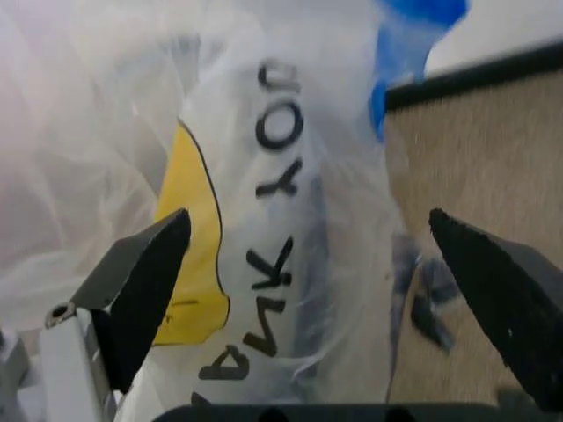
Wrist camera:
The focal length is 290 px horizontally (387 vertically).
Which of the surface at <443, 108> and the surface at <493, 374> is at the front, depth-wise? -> The surface at <493, 374>
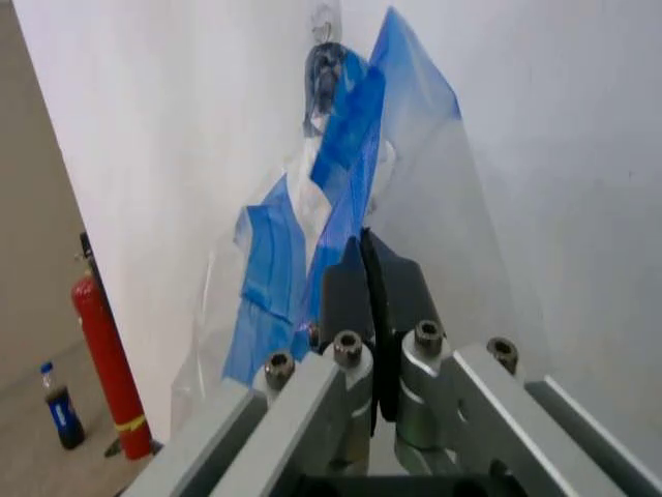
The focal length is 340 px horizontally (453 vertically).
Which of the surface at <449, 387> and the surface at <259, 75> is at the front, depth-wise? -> The surface at <449, 387>
